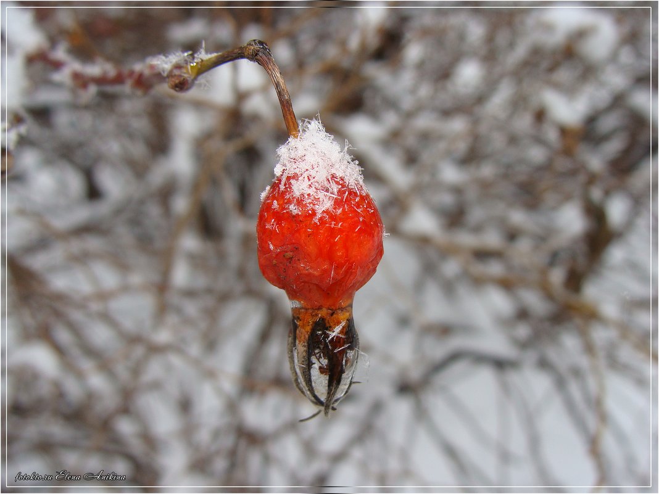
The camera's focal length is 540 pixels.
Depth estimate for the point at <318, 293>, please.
I'd estimate 5.6 centimeters.
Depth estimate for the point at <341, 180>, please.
I'd estimate 5.6 centimeters.
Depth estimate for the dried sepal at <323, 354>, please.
I'd estimate 5.6 centimeters.
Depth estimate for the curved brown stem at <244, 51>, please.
I'd estimate 5.4 centimeters.
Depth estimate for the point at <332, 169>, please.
I'd estimate 5.5 centimeters.
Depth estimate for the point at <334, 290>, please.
I'd estimate 5.6 centimeters.
